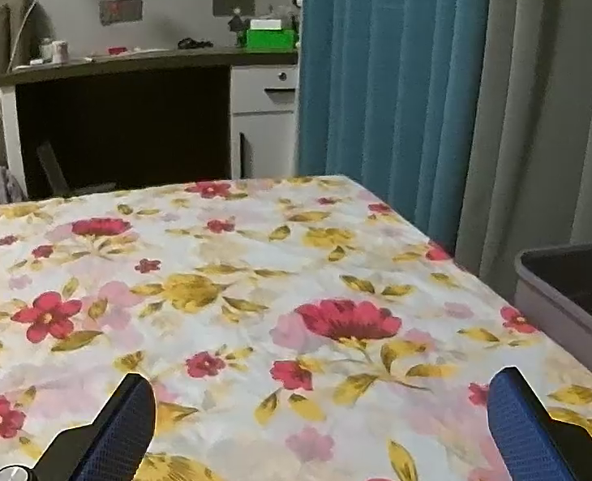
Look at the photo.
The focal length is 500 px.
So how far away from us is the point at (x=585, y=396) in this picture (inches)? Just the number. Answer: 12.3
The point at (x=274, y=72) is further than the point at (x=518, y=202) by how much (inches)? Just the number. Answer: 32.1
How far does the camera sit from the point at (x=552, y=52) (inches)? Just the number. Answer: 21.1
